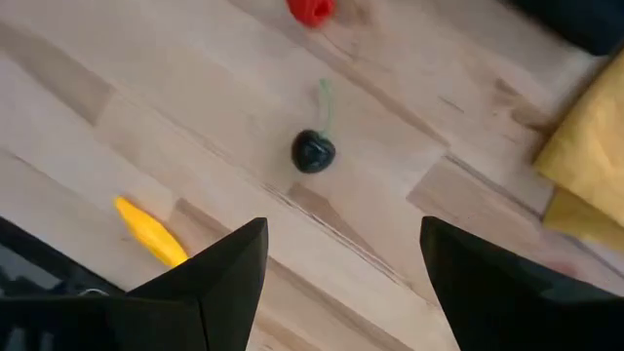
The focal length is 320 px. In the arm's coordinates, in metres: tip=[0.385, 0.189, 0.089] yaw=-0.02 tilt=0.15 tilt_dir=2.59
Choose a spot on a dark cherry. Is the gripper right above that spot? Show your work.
Dark cherry: pixel (313, 146)
Going straight down, the gripper lands at: (355, 163)
Error right in the picture ≈ -0.023 m
Error up in the picture ≈ 0.015 m
Picture right, in the arm's axes = (cos(yaw), sin(yaw)) = (cos(-0.02), sin(-0.02)) = (1.000, -0.020)
Picture up, in the arm's axes = (-sin(yaw), cos(yaw)) = (0.020, 1.000)
Move = error right * picture right + error up * picture up = -0.023 * (1.000, -0.020) + 0.015 * (0.020, 1.000) = (-0.023, 0.015) m
New position = tip + move = (0.385, 0.189) + (-0.023, 0.015) = (0.362, 0.204) m
Distance to move = sqrt((-0.023)^2 + 0.015^2) = 0.027 m
Lined up (within 0.02 m)? 0.027 >= 0.02, so no
